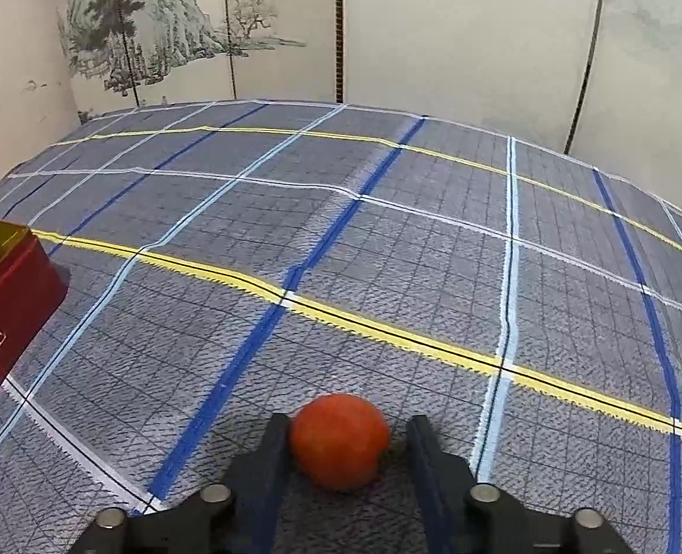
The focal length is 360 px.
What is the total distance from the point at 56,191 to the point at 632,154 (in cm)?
91.6

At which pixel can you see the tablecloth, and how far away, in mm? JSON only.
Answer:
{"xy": [409, 263], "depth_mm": 190}

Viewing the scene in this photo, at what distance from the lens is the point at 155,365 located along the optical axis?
0.141 m

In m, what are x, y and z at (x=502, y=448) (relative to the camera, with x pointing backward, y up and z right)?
(-0.113, -0.062, 0.060)

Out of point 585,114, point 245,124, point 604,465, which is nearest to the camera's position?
point 604,465

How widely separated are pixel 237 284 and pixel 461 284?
0.373 ft

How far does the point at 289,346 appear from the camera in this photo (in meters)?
0.150

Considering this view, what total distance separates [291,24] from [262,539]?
0.948 m

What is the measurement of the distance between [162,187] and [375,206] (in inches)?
7.04

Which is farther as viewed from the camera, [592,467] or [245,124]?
[245,124]

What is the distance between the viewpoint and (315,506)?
10.0 cm

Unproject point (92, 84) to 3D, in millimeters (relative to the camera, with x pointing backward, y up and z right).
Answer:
(-1150, 911, -1084)

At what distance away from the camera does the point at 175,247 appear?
0.672ft

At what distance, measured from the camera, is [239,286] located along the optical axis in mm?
177

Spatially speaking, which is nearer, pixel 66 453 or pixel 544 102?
pixel 66 453

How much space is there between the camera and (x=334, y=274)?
0.597 feet

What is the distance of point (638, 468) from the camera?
0.320 ft

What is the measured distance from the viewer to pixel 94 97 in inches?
47.17

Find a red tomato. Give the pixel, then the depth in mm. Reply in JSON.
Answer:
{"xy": [340, 441], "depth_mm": 94}
